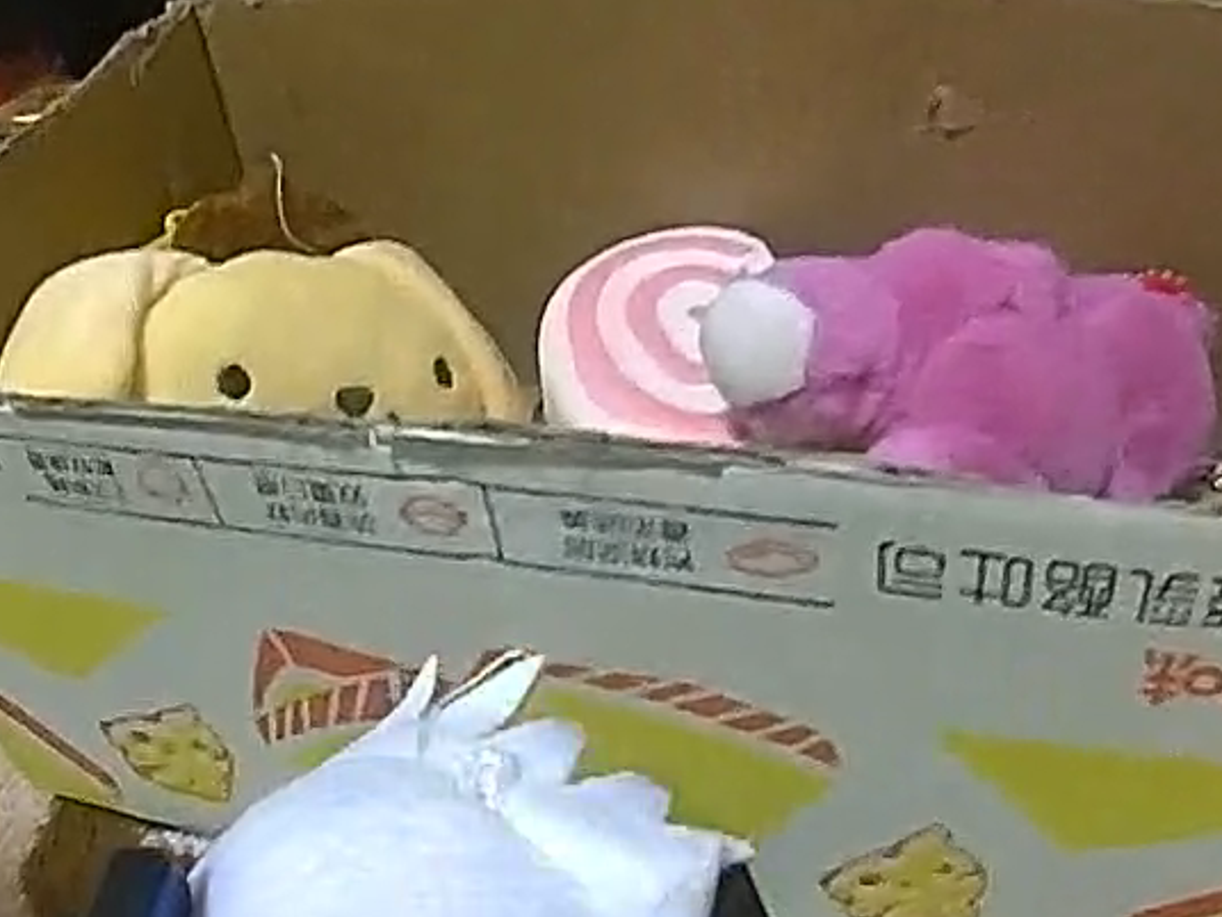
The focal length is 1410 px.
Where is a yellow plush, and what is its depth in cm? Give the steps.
Position in the image: (361, 327)
Edges: (21, 313), (488, 335)
Size in pixels = sqrt((488 - 21)^2 + (335 - 313)^2) = 468 px
Real size: about 9.5 cm
Depth = focal length * real size / size in pixels = 1410 * 9.5 / 468 = 28.6 cm
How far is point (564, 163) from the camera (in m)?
0.294
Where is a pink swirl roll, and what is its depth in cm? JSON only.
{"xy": [614, 347], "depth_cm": 26.2}
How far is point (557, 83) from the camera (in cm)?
28.1
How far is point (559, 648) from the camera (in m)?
0.183
